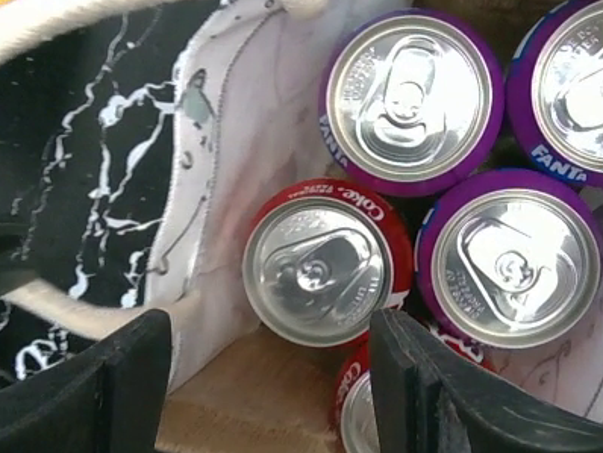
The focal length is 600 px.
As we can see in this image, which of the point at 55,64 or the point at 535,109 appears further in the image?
the point at 55,64

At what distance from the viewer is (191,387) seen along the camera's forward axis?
221 mm

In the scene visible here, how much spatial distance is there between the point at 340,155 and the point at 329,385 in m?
0.099

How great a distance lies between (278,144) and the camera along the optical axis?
246 mm

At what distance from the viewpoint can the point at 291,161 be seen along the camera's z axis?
26.3cm

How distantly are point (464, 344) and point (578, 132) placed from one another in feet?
0.268

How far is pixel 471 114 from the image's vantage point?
0.195 meters

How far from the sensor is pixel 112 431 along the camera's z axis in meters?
0.099

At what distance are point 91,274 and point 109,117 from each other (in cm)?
9.4

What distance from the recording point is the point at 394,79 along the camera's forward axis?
0.647 ft

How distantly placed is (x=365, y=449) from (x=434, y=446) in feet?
0.444

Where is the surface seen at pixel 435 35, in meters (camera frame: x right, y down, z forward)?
(0.043, -0.061, 0.194)

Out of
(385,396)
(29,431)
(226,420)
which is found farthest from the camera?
(226,420)

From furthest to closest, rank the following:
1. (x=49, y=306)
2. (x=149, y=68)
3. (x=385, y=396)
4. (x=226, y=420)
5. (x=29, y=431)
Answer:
(x=149, y=68) → (x=226, y=420) → (x=49, y=306) → (x=385, y=396) → (x=29, y=431)

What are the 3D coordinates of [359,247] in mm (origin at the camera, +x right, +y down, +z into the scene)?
(20, 7, 207)

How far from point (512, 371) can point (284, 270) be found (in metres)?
0.100

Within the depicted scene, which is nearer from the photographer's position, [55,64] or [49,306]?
[49,306]

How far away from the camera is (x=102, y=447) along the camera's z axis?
0.094m

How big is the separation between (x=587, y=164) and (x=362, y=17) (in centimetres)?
9.3

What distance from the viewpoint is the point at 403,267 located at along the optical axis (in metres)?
0.209

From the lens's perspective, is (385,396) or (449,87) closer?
(385,396)

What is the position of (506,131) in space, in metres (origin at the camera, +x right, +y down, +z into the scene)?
(0.075, -0.035, 0.218)

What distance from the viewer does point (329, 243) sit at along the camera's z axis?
208mm
